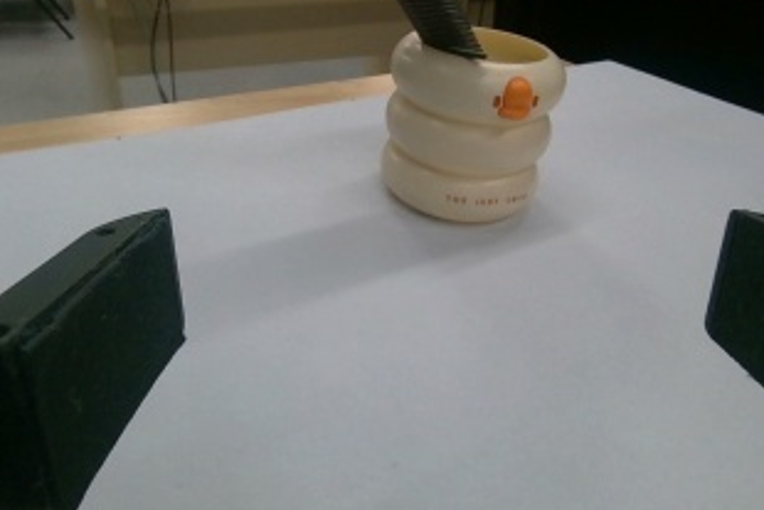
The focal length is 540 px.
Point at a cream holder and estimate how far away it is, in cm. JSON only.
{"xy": [471, 121], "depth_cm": 29.2}
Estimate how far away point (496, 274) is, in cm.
29.8
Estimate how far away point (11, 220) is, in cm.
29.7
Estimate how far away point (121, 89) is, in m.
1.515
